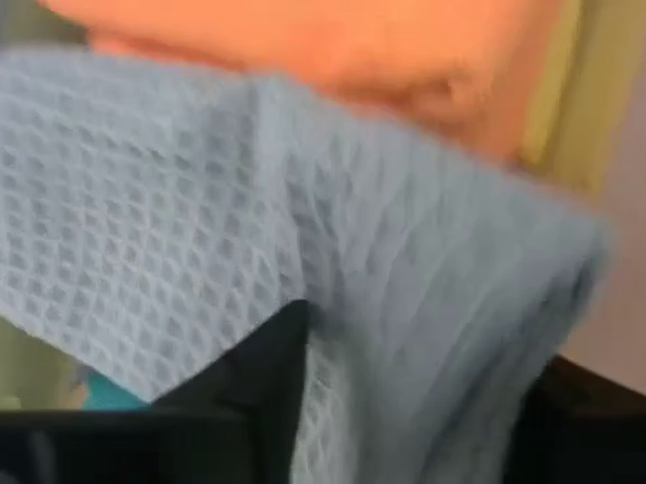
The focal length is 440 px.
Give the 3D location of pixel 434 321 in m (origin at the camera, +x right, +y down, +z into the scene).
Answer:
(0.021, 0.015, 0.080)

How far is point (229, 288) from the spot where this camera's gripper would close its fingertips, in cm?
4.2

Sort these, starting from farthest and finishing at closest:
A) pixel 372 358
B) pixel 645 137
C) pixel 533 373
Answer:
1. pixel 645 137
2. pixel 372 358
3. pixel 533 373

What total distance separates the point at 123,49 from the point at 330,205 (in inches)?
3.72

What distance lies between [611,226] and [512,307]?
3.71 inches

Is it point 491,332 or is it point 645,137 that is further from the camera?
point 645,137

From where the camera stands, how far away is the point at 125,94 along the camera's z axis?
0.131 m

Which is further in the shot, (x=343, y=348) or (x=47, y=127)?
(x=47, y=127)

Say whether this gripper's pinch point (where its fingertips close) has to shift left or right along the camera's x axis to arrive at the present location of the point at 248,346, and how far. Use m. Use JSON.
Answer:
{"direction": "left", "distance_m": 0.027}

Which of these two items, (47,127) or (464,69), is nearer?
(464,69)

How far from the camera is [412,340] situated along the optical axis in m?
0.082

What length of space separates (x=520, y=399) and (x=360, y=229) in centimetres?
4.4

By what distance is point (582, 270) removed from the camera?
7.4 cm

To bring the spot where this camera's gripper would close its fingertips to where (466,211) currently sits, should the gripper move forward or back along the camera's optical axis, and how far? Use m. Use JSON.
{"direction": "back", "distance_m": 0.026}

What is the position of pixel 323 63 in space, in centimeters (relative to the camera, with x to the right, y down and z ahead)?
(0.0, -4.6, 11.3)

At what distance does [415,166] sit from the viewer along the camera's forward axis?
3.53 inches

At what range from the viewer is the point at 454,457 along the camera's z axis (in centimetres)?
8.0

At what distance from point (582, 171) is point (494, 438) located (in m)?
0.108

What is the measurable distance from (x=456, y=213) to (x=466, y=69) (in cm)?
3.7

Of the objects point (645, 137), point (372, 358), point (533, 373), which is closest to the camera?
point (533, 373)

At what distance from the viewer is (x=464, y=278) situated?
79mm

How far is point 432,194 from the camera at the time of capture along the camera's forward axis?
8.6 centimetres

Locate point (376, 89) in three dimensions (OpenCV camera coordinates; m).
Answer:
(0.014, -0.039, 0.112)

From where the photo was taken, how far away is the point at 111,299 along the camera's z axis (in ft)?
0.464

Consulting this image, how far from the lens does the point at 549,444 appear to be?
0.194ft

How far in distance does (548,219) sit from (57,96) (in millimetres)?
144

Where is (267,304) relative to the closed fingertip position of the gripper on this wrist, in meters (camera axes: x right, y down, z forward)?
(-0.028, -0.004, 0.006)
